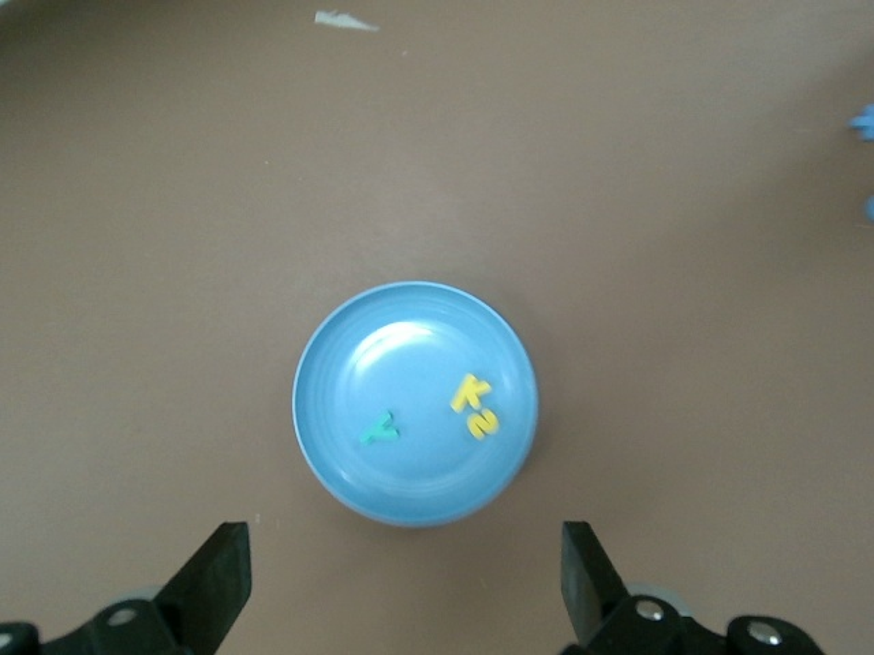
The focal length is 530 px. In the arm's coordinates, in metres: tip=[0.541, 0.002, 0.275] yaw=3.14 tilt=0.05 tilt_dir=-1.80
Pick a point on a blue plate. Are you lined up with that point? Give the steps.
Blue plate: at (414, 396)
Where the gripper would land: (426, 394)
Offset right in the image: about -0.010 m
Offset up in the image: about -0.001 m
Image right, in the arm's axes = (cos(yaw), sin(yaw)) = (cos(3.14), sin(3.14)) = (-1.000, 0.002)
Image up, in the arm's axes = (-sin(yaw), cos(yaw)) = (-0.002, -1.000)
Move = offset right * image right + offset up * image up = -0.010 * (-1.000, 0.002) + (-0.001) * (-0.002, -1.000) = (0.010, 0.001) m
Goal = tip + move = (0.541, 0.002) + (0.010, 0.001) = (0.551, 0.003) m
Distance to move = sqrt(0.010^2 + 0.001^2) = 0.010 m
Lined up (within 0.02 m)? 0.010 < 0.02, so yes
